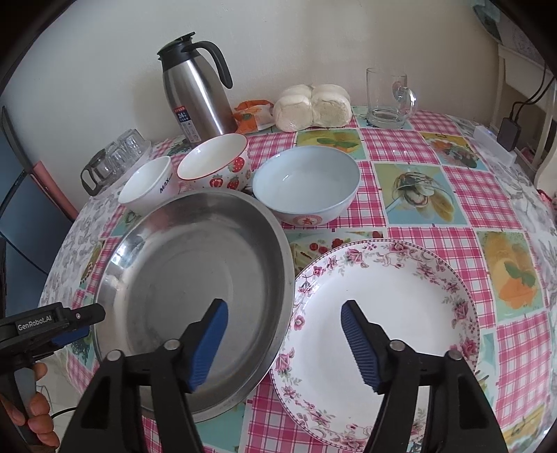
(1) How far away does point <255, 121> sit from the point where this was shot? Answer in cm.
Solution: 38 cm
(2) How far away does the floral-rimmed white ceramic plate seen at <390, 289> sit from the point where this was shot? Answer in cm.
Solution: 17 cm
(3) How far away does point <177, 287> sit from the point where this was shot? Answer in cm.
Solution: 20 cm
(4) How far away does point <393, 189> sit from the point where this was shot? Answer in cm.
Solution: 24 cm
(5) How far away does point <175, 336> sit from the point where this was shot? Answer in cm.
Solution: 17 cm
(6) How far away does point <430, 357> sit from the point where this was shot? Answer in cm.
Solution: 6 cm
